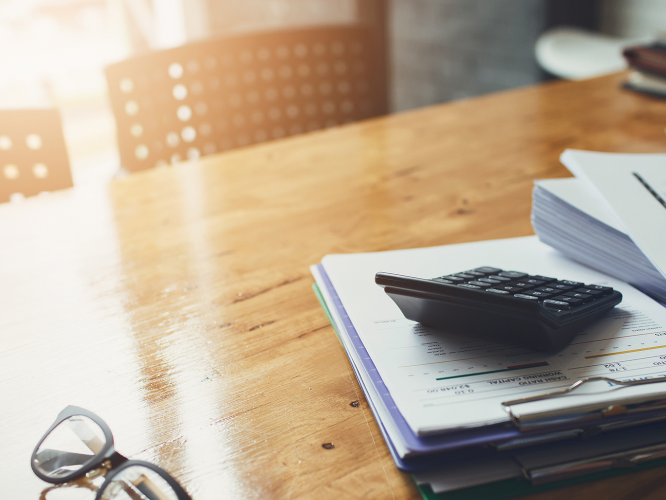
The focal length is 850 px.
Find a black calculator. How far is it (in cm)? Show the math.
Pixel: (501, 304)
Opposite edges: (376, 283), (617, 304)
Size in the image = √((617 − 376)² + (304 − 283)²) = 242 px
Physical size ≈ 14.8 cm
Depth = focal length × physical size ÷ size in the image = 850 × 14.8 ÷ 242 = 52.0 cm
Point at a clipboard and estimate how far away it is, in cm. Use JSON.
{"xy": [502, 429], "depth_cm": 45.5}
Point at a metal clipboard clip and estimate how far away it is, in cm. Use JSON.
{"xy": [605, 402], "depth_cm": 46.5}
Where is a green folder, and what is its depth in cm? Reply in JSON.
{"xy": [528, 489], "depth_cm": 45.4}
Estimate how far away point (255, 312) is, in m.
0.63
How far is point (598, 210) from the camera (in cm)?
65.5
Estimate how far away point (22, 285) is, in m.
0.67
